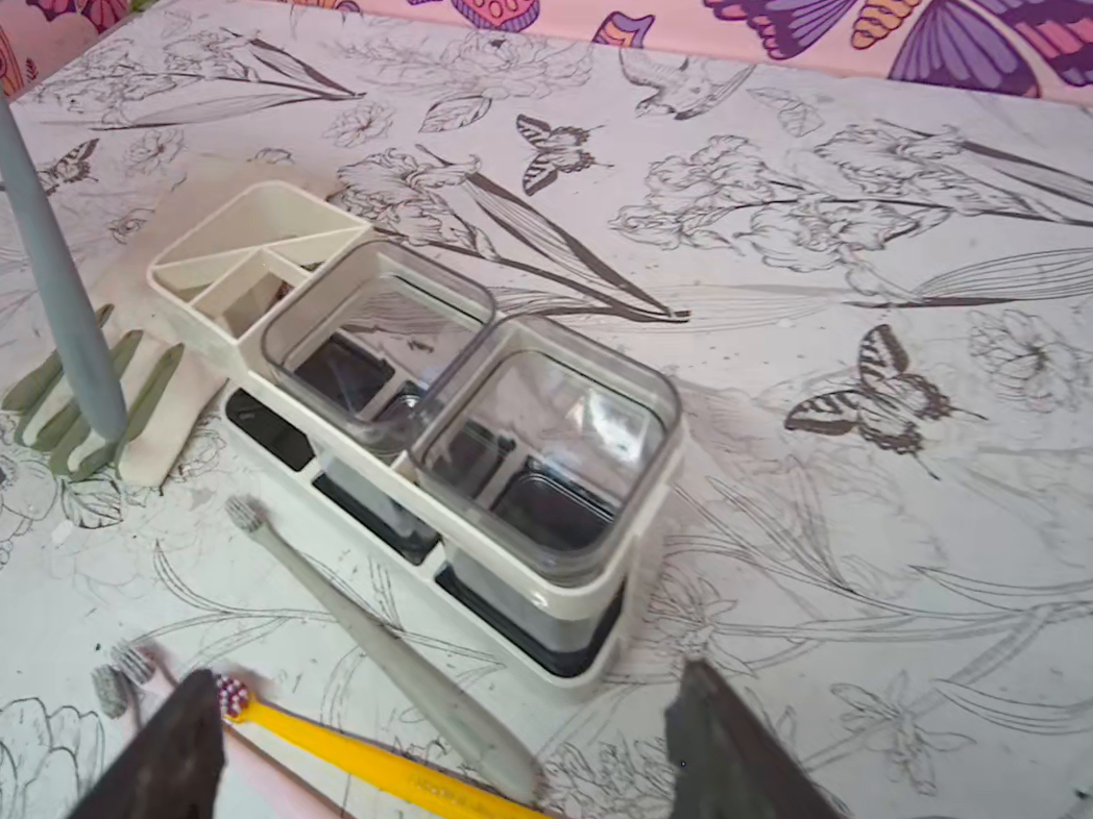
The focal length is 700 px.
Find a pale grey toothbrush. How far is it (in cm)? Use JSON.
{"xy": [487, 747], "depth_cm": 26.8}
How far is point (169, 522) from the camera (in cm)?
35.6
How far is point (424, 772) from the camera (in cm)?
26.7
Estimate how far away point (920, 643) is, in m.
0.28
